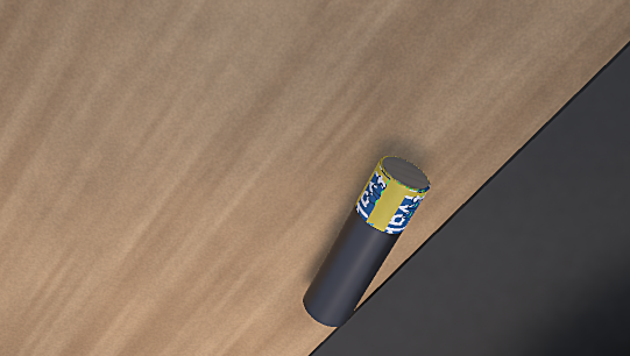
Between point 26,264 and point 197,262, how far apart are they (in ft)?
0.160

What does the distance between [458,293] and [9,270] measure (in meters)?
0.130

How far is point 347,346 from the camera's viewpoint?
20.5 cm

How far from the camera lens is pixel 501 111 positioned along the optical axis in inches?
6.41

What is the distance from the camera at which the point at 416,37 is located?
0.153m

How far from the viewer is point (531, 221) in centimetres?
17.9

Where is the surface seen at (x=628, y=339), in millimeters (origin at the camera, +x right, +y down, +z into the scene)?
(97, 50, 203)

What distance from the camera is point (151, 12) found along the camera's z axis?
5.90 inches

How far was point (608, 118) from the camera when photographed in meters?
0.162

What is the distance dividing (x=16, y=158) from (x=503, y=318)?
14.5cm

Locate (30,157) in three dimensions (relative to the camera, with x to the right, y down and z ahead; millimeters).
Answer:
(-73, -5, 171)

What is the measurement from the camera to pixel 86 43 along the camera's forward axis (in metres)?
0.154

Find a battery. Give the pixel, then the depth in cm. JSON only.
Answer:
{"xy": [366, 240], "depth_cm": 16.7}

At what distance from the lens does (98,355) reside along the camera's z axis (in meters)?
0.209
